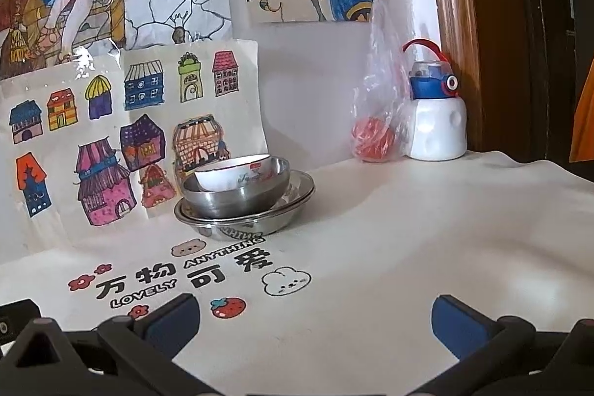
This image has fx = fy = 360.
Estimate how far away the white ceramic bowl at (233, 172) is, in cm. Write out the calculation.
True size ≈ 8.4 cm
Opposite edges: (197, 181), (272, 166)
Apparent size = √((272 − 197)² + (181 − 166)²) = 76 px
Depth = focal length × true size / apparent size = 360 × 8.4 / 76 = 39.8 cm
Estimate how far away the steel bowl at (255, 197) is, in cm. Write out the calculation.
True size ≈ 11.4 cm
Opposite edges: (187, 201), (289, 180)
Apparent size = √((289 − 187)² + (201 − 180)²) = 104 px
Depth = focal length × true size / apparent size = 360 × 11.4 / 104 = 39.5 cm
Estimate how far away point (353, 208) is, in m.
0.430
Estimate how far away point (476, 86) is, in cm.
57.8
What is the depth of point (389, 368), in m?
0.201
